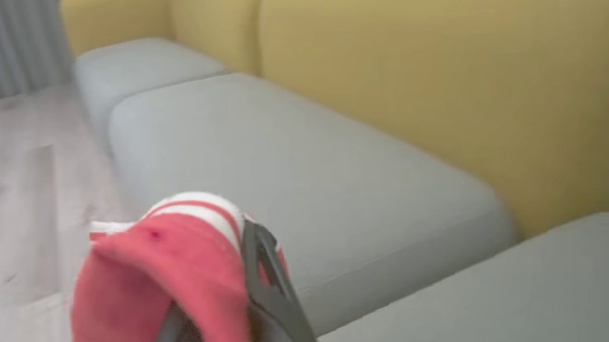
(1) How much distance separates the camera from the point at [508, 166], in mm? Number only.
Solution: 775
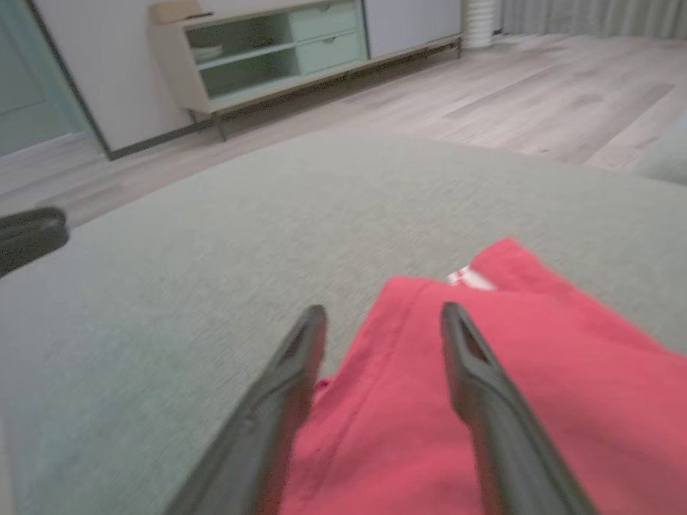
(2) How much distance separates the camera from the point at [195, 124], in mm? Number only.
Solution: 2148
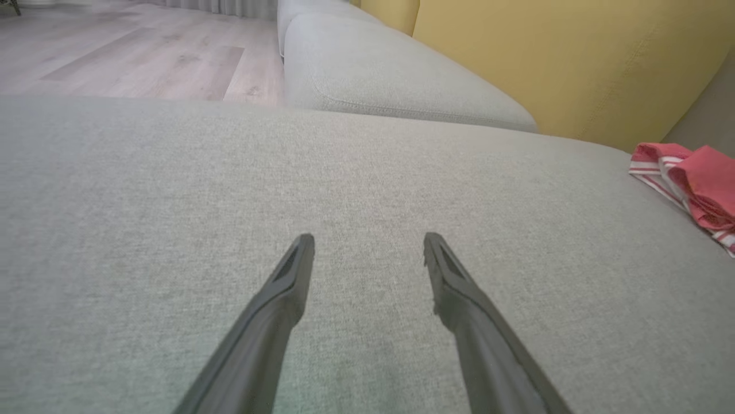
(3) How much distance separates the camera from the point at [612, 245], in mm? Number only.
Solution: 214
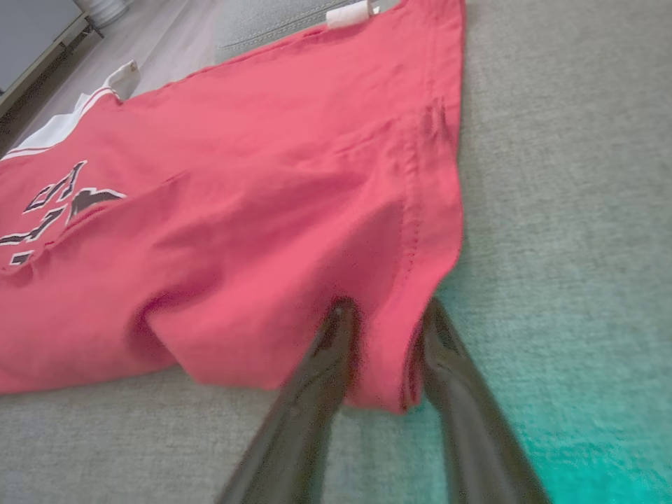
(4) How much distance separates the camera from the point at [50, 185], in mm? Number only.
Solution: 238
